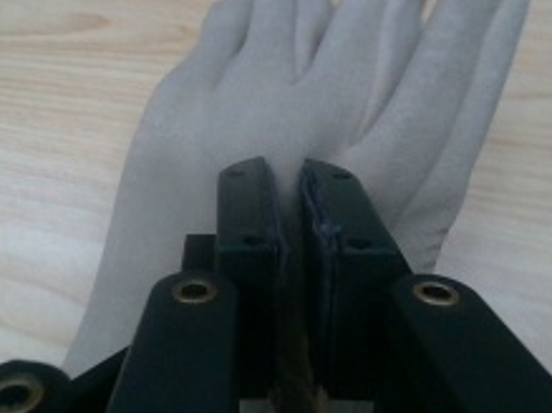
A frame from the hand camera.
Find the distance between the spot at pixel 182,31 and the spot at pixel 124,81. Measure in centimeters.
3.3 centimeters
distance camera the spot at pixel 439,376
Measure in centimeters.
5.9 centimeters
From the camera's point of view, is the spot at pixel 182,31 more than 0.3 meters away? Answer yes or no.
no
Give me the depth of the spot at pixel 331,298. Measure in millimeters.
79 millimeters
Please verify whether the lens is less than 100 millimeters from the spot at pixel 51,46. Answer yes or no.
no
